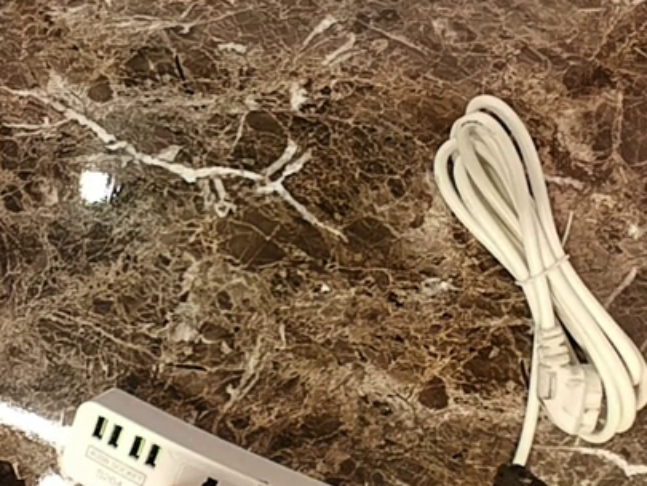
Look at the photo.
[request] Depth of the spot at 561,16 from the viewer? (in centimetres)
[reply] 27.7 cm
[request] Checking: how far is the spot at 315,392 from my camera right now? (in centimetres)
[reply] 27.5 cm
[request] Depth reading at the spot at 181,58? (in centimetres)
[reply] 28.7 cm
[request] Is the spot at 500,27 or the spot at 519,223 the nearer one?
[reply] the spot at 519,223
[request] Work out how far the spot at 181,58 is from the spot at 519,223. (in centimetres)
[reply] 19.9 cm
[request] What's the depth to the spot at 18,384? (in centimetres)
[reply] 28.4 cm
